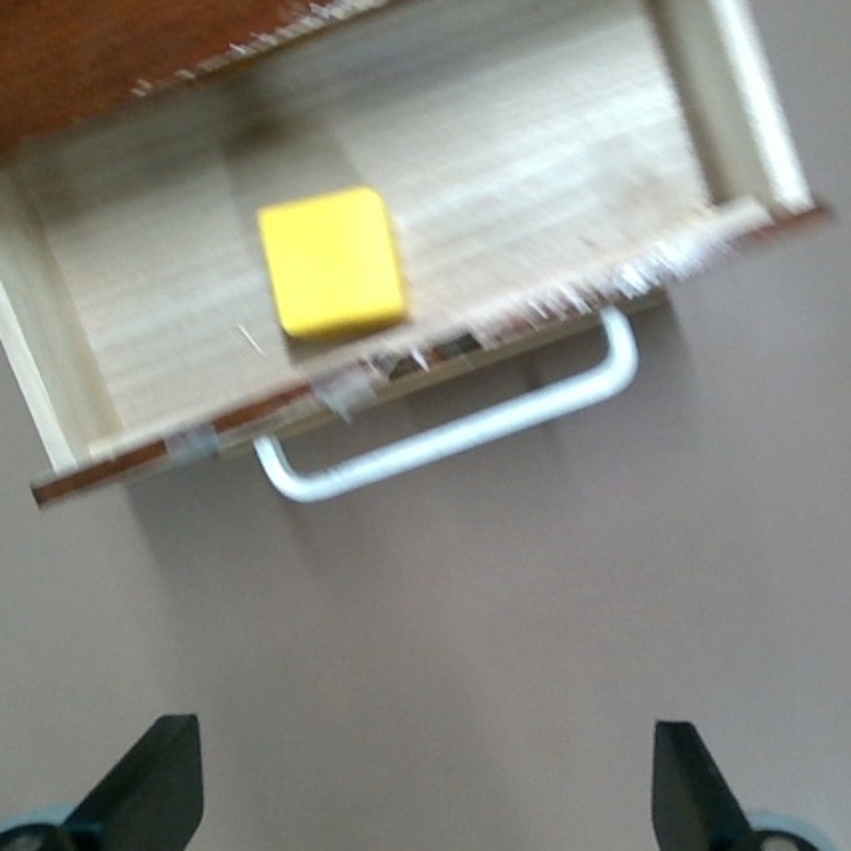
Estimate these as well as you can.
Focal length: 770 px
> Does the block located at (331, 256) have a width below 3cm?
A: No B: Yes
A
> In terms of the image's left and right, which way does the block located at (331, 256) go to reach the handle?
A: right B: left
A
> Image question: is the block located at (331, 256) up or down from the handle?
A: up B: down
A
